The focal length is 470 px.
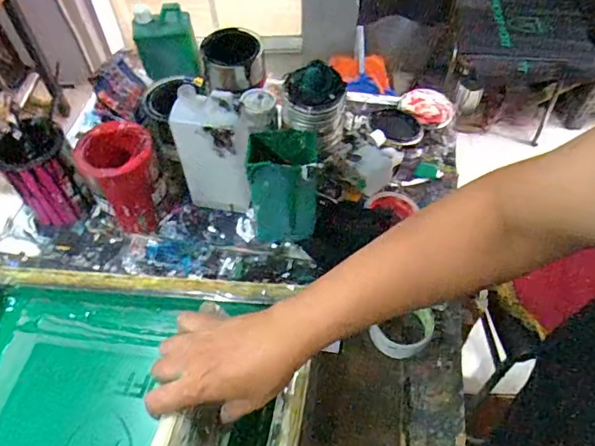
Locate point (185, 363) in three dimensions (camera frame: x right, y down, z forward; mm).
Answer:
(-99, 125, 416)

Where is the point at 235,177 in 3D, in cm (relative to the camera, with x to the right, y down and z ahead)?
(-9.4, -6.9, 71.2)

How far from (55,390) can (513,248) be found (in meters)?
0.59

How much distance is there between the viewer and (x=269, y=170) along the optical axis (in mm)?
628

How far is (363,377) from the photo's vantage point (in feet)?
2.12

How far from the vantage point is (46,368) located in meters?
0.64

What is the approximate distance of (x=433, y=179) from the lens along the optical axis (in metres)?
0.83

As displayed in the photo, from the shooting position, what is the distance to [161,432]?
1.333ft

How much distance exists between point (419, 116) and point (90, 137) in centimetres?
59.3

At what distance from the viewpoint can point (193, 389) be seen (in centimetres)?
39.9

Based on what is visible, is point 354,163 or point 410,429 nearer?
point 410,429

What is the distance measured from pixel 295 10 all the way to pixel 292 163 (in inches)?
80.47

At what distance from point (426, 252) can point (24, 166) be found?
0.65m

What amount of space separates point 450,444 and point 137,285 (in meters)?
0.46

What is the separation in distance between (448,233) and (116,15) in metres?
2.33

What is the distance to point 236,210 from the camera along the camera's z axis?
30.63 inches

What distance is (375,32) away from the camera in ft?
6.48

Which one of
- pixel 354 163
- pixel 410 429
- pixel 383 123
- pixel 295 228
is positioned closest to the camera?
pixel 410 429

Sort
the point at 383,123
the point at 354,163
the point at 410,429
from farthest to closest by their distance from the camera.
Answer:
the point at 383,123 → the point at 354,163 → the point at 410,429

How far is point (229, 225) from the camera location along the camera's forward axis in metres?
0.77

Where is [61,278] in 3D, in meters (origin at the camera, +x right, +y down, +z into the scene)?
(-0.334, 0.078, 0.664)

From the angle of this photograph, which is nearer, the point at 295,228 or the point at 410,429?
the point at 410,429

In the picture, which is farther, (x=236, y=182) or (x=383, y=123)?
(x=383, y=123)
